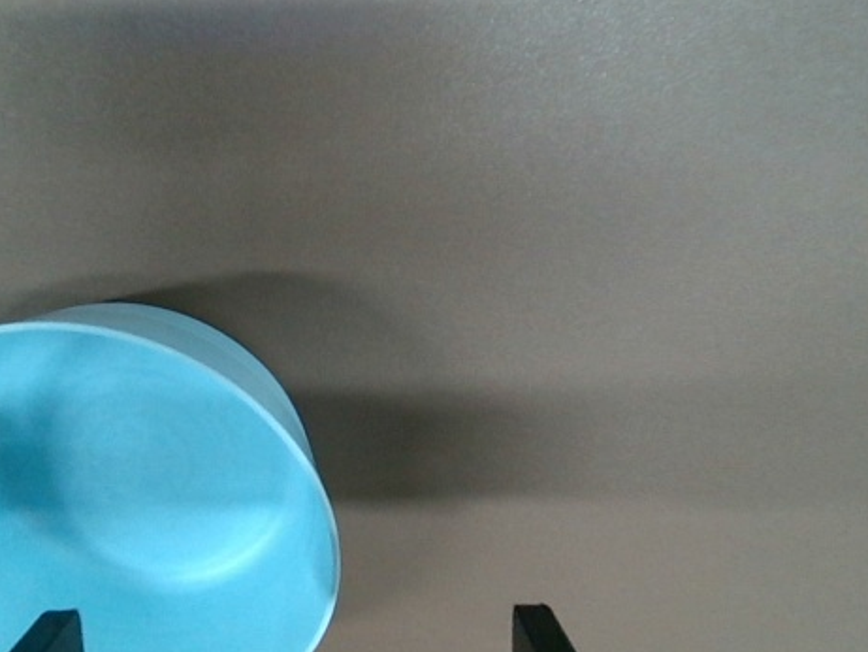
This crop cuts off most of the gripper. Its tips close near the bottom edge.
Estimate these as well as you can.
Question: how much sideways and how much vertical for the gripper to target the light blue bowl near (98, 458)
(in centimetres) Answer in a sentence.
Answer: Move 6.2 cm to the left and 2.4 cm up.

Question: The light blue bowl near (98, 458): still ahead of the fingertips after they advance 10 cm in the direction they face?
Answer: No

